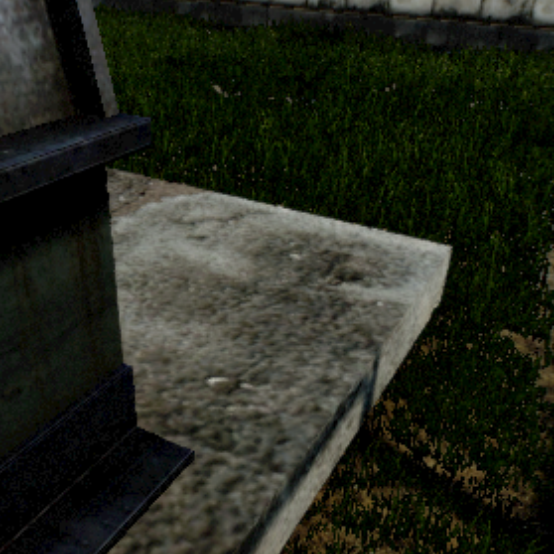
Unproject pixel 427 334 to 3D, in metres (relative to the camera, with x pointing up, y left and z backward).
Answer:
(-0.47, -1.17, -5.06)

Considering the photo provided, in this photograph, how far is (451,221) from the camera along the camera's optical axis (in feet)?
22.2

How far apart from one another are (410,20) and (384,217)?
13129mm

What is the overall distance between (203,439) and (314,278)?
1.84 meters

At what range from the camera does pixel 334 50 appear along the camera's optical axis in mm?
15918

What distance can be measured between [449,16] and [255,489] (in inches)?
688

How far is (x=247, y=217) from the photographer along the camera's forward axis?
217 inches

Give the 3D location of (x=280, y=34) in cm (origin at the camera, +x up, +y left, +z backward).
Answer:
(657, -4, -1812)

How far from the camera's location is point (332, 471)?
3.66 meters

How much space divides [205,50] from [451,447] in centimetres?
1354

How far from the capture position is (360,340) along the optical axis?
3.88m

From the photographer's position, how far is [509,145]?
943 cm

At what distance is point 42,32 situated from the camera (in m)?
2.14

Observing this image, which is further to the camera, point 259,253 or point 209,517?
point 259,253

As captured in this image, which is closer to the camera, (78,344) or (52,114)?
(52,114)

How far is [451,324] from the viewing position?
5.11 meters

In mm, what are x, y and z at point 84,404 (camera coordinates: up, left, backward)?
(-540, 812, -2579)

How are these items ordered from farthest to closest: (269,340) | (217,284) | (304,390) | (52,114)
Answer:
(217,284) > (269,340) > (304,390) > (52,114)

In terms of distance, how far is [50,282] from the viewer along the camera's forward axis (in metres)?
2.31

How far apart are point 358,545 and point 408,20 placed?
17299 mm

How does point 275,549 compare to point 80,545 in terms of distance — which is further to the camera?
point 275,549

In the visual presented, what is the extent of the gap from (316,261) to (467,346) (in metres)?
1.43

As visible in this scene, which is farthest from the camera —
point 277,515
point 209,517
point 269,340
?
point 269,340
